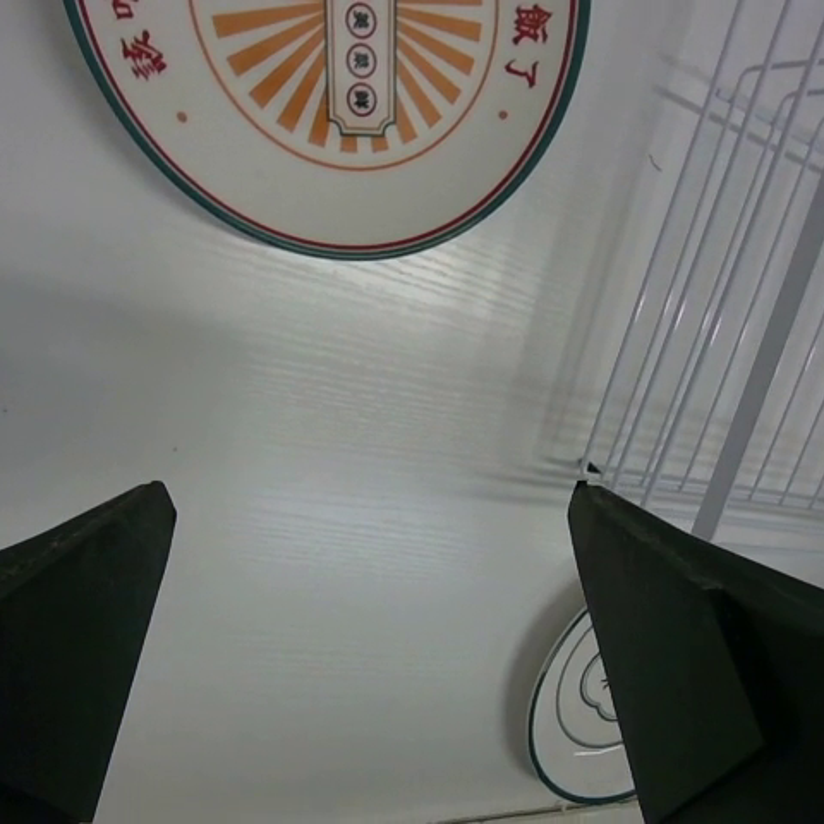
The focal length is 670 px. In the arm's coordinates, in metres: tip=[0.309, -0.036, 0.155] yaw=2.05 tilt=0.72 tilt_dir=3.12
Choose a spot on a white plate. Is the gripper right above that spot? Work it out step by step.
White plate: at (575, 747)
Spot straight below the gripper: (240, 374)
Gap right in the picture ≈ 0.202 m
Gap up in the picture ≈ -0.266 m
Picture right, in the arm's axes = (cos(yaw), sin(yaw)) = (cos(2.05), sin(2.05)) = (-0.461, 0.887)
Picture up, in the arm's axes = (-sin(yaw), cos(yaw)) = (-0.887, -0.461)
Move = gap right × picture right + gap up × picture up = 0.202 × (-0.461, 0.887) + (-0.266) × (-0.887, -0.461) = (0.143, 0.302) m
Goal = tip + move = (0.309, -0.036) + (0.143, 0.302) = (0.452, 0.266) m
Length of the move = √(0.143² + 0.302²) = 0.334 m
Lined up (within 0.02 m)? 0.334 ≥ 0.02, so no
